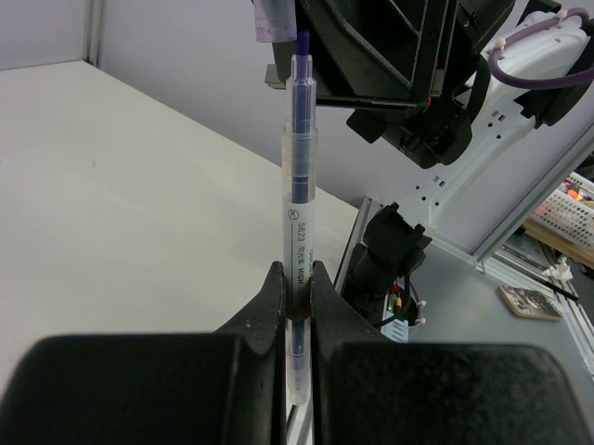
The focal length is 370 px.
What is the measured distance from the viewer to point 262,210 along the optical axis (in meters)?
0.650

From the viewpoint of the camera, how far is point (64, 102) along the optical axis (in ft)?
2.181

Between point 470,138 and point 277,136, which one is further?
point 277,136

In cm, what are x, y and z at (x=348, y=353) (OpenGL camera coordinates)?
(0.4, -1.2, -3.4)

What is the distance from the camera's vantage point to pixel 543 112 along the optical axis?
425 millimetres

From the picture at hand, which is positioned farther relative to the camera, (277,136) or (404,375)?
(277,136)

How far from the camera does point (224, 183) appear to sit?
667 millimetres

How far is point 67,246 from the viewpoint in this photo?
0.433 meters

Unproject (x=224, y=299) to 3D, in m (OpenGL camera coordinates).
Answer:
(-0.100, -0.097, -0.466)

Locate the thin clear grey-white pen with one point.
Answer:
(298,195)

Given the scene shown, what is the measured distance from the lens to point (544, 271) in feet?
3.077

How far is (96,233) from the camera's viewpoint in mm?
466

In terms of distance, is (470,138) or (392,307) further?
(392,307)

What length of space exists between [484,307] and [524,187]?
26.0cm

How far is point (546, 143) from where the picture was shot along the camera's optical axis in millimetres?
687

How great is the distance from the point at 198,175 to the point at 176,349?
0.650 meters

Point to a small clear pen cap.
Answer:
[276, 19]

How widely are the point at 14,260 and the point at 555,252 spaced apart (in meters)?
1.233

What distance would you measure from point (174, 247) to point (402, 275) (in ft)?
1.054
